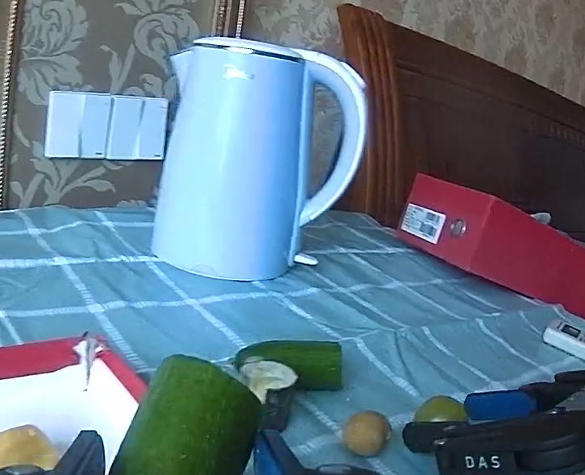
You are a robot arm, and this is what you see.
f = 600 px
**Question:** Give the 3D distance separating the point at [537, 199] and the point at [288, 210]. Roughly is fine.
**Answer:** My estimate is 43 inches.

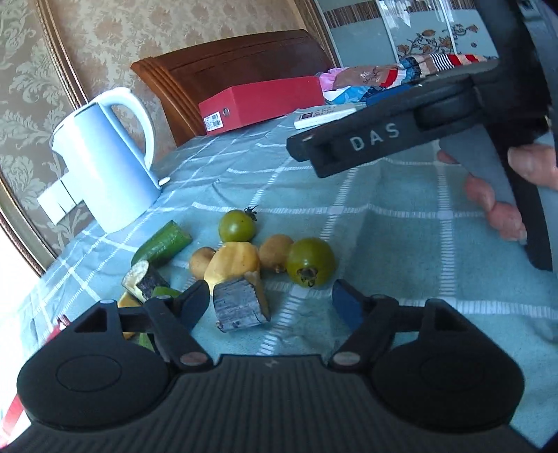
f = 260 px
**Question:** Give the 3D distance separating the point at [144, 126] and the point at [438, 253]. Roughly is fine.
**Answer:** My estimate is 19 inches.

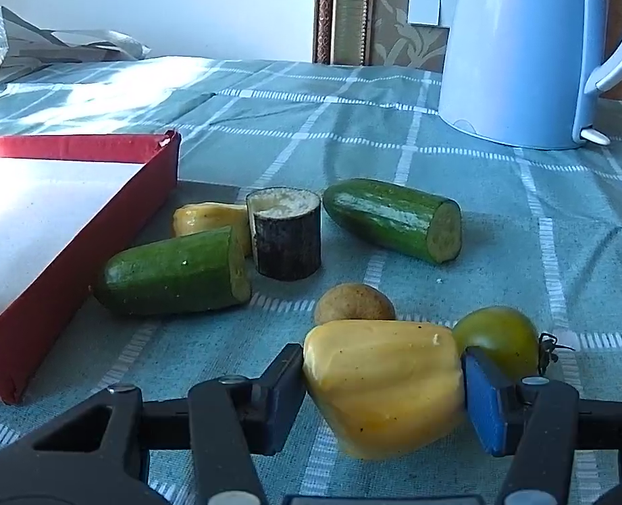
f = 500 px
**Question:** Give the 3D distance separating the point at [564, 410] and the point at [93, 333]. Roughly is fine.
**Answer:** My estimate is 8 inches.

